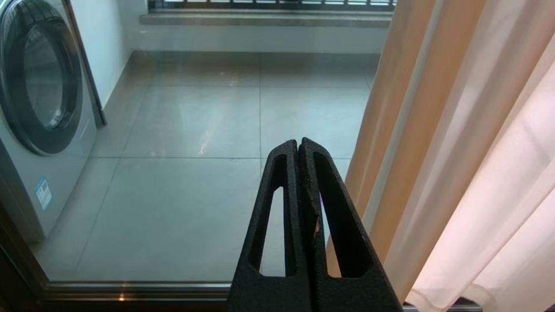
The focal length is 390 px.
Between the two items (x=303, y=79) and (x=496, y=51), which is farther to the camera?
(x=303, y=79)

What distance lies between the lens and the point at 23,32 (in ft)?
3.552

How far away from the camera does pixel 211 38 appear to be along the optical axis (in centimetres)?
206.0

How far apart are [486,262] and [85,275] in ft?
3.747

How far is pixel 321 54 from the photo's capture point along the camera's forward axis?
84.76 inches

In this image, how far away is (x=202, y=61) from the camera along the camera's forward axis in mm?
2089

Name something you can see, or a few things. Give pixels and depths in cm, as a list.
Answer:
- washer (0, 82): 98.0 cm

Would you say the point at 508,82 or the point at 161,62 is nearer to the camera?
the point at 508,82

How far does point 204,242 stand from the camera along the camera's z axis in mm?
1298

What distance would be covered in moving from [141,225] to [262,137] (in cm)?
62.9

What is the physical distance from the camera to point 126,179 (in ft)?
4.874

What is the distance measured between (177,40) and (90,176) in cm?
91.8

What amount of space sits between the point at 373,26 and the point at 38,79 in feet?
5.206

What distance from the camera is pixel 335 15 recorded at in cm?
203.9

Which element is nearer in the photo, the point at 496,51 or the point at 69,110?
the point at 496,51

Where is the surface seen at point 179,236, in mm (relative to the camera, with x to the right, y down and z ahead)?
(-340, 278, 1311)

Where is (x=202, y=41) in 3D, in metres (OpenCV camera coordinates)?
(-0.400, -0.607, 2.067)

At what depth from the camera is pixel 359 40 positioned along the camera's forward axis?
209.9 cm
